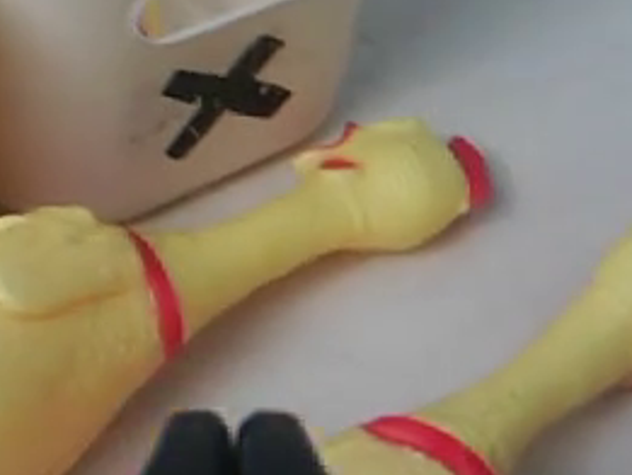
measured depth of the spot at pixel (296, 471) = 10.3 cm
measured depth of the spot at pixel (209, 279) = 37.6 cm
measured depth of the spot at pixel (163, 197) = 43.9 cm
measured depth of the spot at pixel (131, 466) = 37.6 cm
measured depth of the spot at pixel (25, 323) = 32.4 cm
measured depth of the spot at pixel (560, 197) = 47.3 cm
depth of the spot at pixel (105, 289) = 34.5 cm
